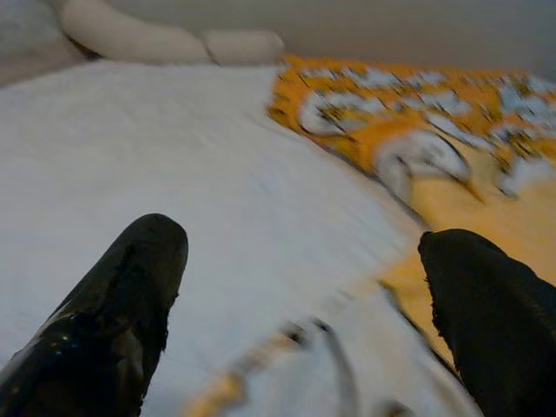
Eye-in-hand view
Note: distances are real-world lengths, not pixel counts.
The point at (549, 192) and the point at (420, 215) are 5.7 in apart.
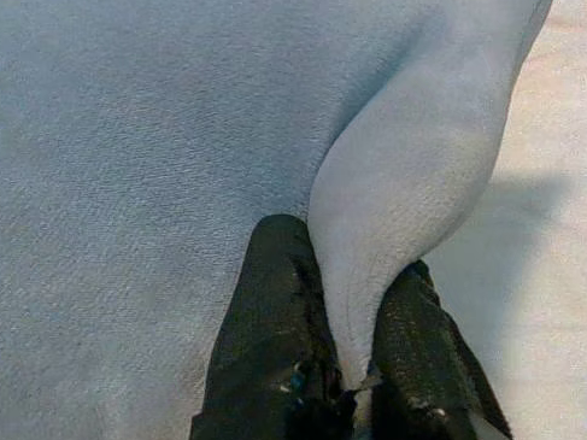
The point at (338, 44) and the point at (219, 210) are 1.8 in apart.
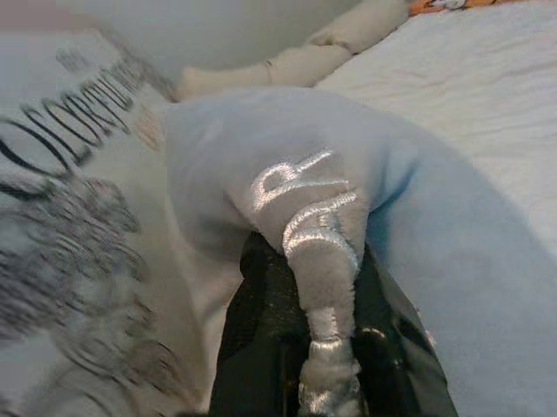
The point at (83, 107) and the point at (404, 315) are 15.7 in apart.
